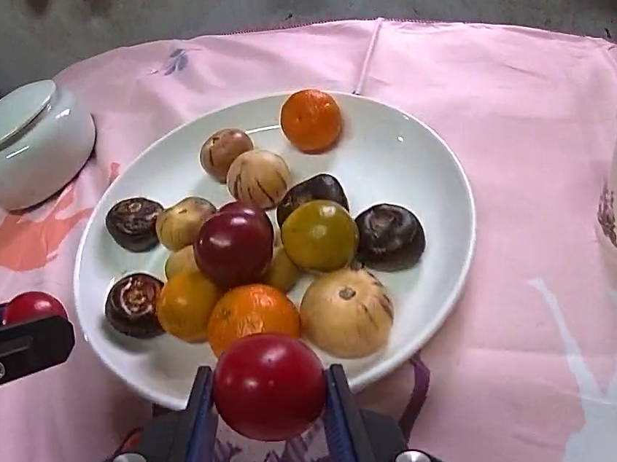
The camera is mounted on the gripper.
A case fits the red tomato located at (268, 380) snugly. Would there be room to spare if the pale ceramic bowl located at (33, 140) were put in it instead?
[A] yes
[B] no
B
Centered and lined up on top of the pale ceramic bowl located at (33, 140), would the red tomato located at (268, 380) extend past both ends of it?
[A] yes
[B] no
B
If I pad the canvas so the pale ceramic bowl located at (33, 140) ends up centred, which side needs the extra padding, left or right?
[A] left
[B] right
A
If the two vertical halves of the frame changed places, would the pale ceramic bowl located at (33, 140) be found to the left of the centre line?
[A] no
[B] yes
A
